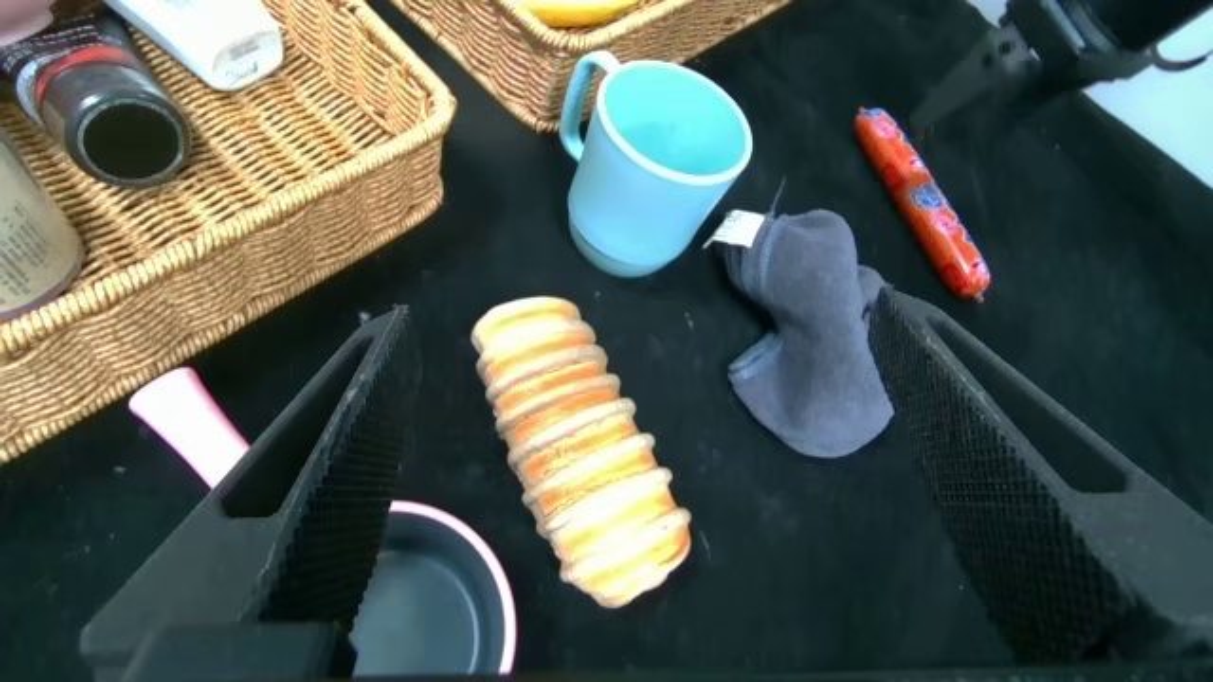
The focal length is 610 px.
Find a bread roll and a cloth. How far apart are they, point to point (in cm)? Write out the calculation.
Bread roll: at (577, 472), depth ~ 25.9 cm
Cloth: at (815, 341), depth ~ 32.4 cm
Difference in the image plane ~ 13.6 cm
Depth difference = 32.4 - 25.9 = 6.5 cm
Total distance = sqrt(difference in the image plane**2 + depth difference**2) = sqrt(13.6**2 + 6.5**2) = 15.1 cm
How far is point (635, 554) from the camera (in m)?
0.251
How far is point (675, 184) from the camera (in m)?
0.282
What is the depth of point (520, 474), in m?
0.273
